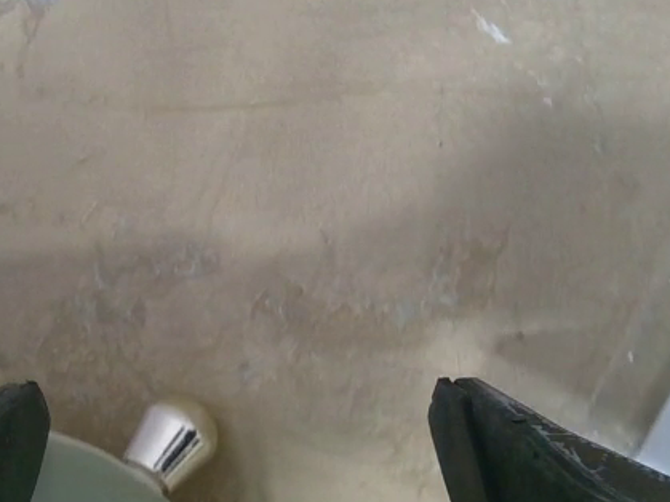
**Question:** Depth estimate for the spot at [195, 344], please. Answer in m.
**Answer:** about 0.210 m

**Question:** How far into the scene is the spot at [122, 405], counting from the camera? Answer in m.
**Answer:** about 0.232 m

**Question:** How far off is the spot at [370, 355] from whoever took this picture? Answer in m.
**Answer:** about 0.181 m

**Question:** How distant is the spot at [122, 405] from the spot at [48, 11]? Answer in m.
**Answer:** about 0.133 m

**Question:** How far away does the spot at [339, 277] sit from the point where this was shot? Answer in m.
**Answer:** about 0.181 m

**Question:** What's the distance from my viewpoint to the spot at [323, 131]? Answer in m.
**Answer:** about 0.176 m

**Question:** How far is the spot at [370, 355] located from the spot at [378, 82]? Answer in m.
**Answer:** about 0.069 m

